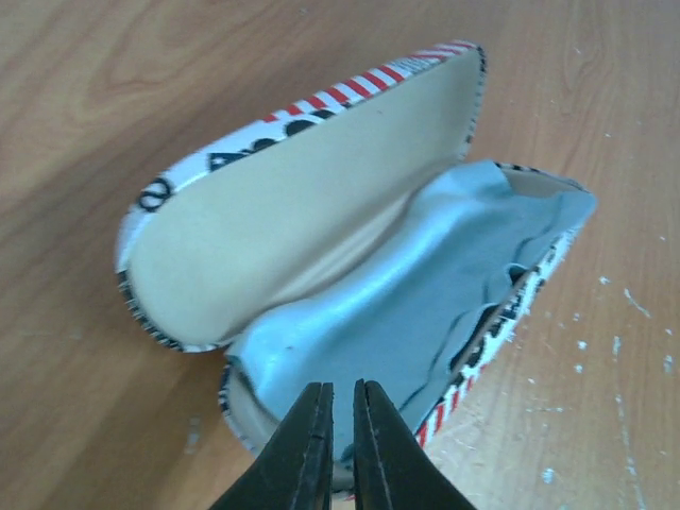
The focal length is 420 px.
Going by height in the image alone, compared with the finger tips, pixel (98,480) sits lower.
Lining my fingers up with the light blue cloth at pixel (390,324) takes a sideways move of 15mm right.
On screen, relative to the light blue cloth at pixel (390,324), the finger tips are lower.
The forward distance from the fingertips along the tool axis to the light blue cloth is 40mm.
